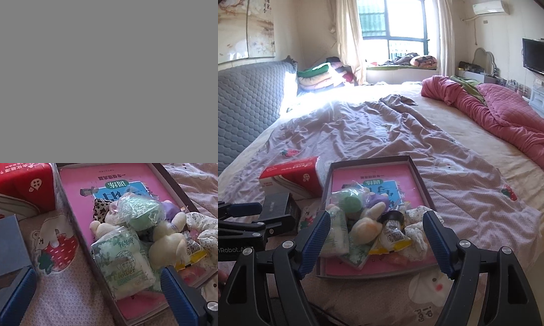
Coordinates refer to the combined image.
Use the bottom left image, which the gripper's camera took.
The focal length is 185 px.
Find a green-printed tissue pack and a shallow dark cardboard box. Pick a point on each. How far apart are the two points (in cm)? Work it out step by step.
Green-printed tissue pack: at (124, 264), depth ≈ 20.6 cm
Shallow dark cardboard box: at (157, 164), depth ≈ 39.1 cm
Difference across the image ≈ 20.5 cm
Depth difference = 39.1 - 20.6 = 18.5 cm
Distance = √(difference across the image² + depth difference²) = √(20.5² + 18.5²) = 27.6 cm
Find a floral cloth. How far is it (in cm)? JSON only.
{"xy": [210, 233], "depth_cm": 24.3}
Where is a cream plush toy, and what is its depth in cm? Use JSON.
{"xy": [168, 246], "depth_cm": 21.3}
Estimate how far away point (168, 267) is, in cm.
10.8
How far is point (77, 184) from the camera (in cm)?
33.5
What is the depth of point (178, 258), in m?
0.22
